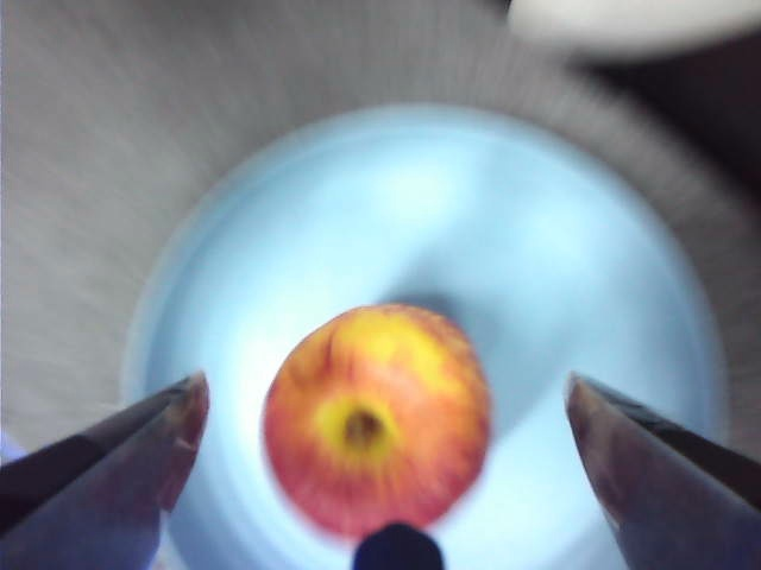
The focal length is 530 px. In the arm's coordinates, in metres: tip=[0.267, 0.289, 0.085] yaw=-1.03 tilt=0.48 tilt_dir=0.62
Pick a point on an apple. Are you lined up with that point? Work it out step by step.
Apple: pixel (375, 416)
Where the gripper would land: (389, 386)
Gap right in the picture ~ -0.003 m
Gap up in the picture ~ -0.007 m
Picture right, in the arm's axes = (cos(yaw), sin(yaw)) = (cos(-1.03), sin(-1.03)) = (0.515, -0.857)
Picture up, in the arm's axes = (-sin(yaw), cos(yaw)) = (0.857, 0.515)
Move = gap right * picture right + gap up * picture up = -0.003 * (0.515, -0.857) + (-0.007) * (0.857, 0.515) = (-0.008, -0.001) m
New position = tip + move = (0.267, 0.289) + (-0.008, -0.001) = (0.259, 0.288) m
Distance to move = sqrt((-0.008)**2 + (-0.001)**2) = 0.008 m
Lined up (within 0.02 m)? 0.008 < 0.02, so yes
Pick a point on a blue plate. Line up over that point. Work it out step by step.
Blue plate: pixel (571, 273)
Where the gripper would land: (389, 386)
Gap right in the picture ~ 0.066 m
Gap up in the picture ~ 0.038 m
Picture right, in the arm's axes = (cos(yaw), sin(yaw)) = (cos(-1.03), sin(-1.03)) = (0.515, -0.857)
Picture up, in the arm's axes = (-sin(yaw), cos(yaw)) = (0.857, 0.515)
Move = gap right * picture right + gap up * picture up = 0.066 * (0.515, -0.857) + 0.038 * (0.857, 0.515) = (0.067, -0.037) m
New position = tip + move = (0.267, 0.289) + (0.067, -0.037) = (0.334, 0.252) m
Distance to move = sqrt(0.067**2 + (-0.037)**2) = 0.077 m
Lined up already (within 0.02 m)? 0.077 >= 0.02, so no
